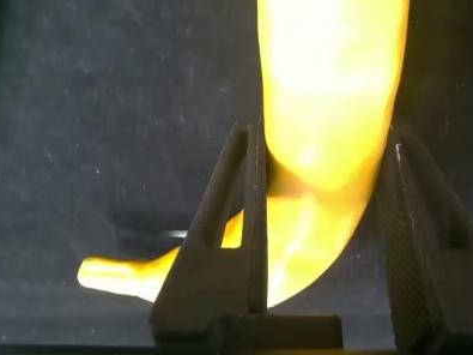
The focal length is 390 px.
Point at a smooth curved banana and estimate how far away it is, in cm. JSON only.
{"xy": [328, 79], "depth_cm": 9.2}
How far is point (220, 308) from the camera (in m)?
0.07
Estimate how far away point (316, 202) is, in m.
0.12
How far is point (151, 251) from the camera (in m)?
0.18
